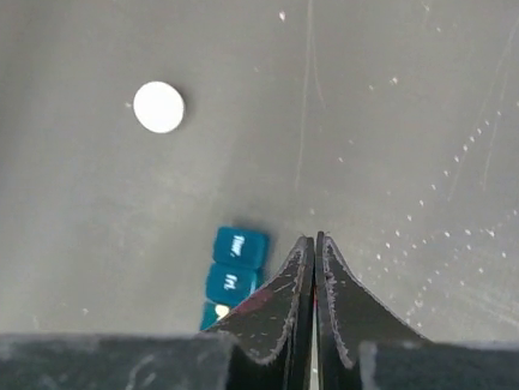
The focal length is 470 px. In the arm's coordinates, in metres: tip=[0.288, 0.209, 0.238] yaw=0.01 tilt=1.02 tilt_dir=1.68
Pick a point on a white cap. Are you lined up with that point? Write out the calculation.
White cap: at (157, 103)
Where the gripper would land if lowered vertically: (367, 246)
Offset right in the image ≈ -0.186 m
Offset up in the image ≈ 0.125 m
Image right, in the arm's axes = (cos(yaw), sin(yaw)) = (cos(0.01), sin(0.01)) = (1.000, 0.010)
Image up, in the arm's axes = (-sin(yaw), cos(yaw)) = (-0.010, 1.000)
Move = offset right × image right + offset up × image up = -0.186 × (1.000, 0.010) + 0.125 × (-0.010, 1.000) = (-0.187, 0.123) m
Target = tip + move = (0.288, 0.209) + (-0.187, 0.123) = (0.101, 0.332) m
Distance to move = √((-0.187)² + 0.123²) = 0.224 m
Lined up (within 0.02 m)? 0.224 ≥ 0.02, so no
